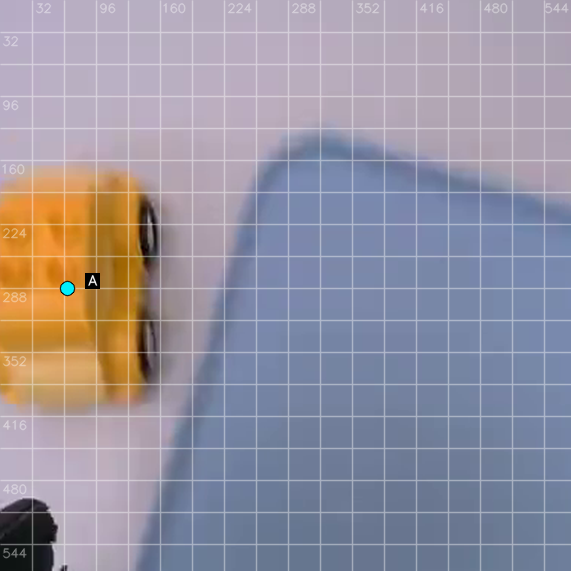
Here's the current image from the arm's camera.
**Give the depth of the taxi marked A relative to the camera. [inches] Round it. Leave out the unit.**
8

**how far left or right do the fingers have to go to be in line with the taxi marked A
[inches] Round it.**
left by 4

